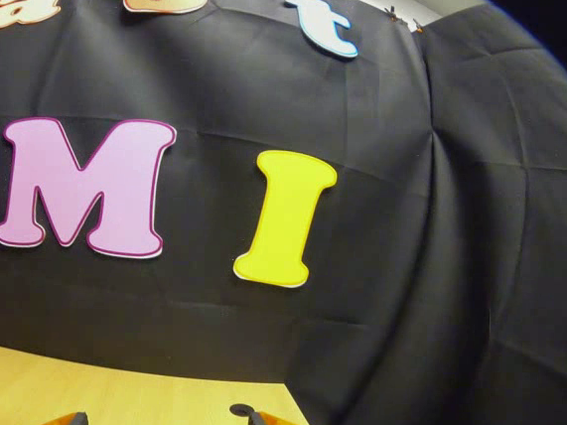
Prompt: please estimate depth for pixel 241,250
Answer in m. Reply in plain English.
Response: Maybe 0.646 m.

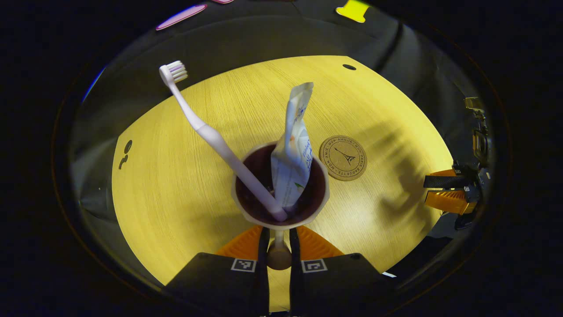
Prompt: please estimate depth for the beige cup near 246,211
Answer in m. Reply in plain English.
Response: Maybe 0.103 m.

